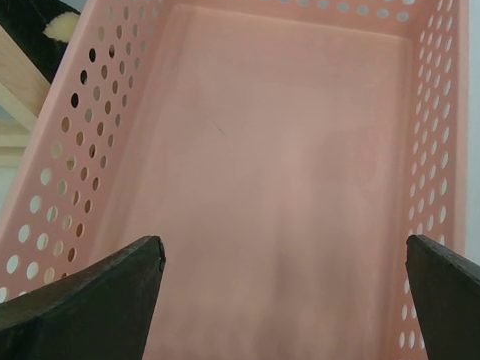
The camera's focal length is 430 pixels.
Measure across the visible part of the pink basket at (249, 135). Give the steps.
Actual size ≈ 20.9 cm
Edges: (13, 185), (463, 194)
Size in the image = √((463 − 13)² + (194 − 185)²) = 450 px
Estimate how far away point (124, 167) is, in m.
0.29
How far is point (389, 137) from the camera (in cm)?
30.2
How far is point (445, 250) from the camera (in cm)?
12.4
